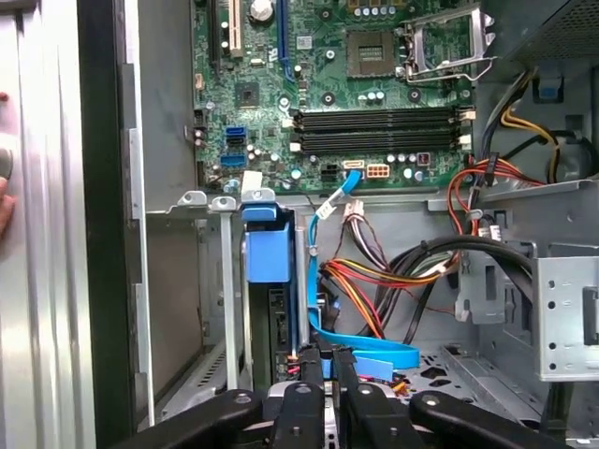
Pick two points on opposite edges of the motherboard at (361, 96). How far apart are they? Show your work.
Physical size: about 24.9 cm
Opposite edges: (194, 96), (472, 96)
Size in the image = 472 - 194 = 278 px
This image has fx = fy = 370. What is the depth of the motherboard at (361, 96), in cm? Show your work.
Depth = focal length * physical size / size in the image = 370 * 24.9 / 278 = 33.1 cm
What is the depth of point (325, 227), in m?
0.343
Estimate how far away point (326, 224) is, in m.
0.343
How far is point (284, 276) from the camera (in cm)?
19.2
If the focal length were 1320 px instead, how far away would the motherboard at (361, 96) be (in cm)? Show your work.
Depth = focal length * physical size / size in the image = 1320 * 24.9 / 278 = 118.2 cm
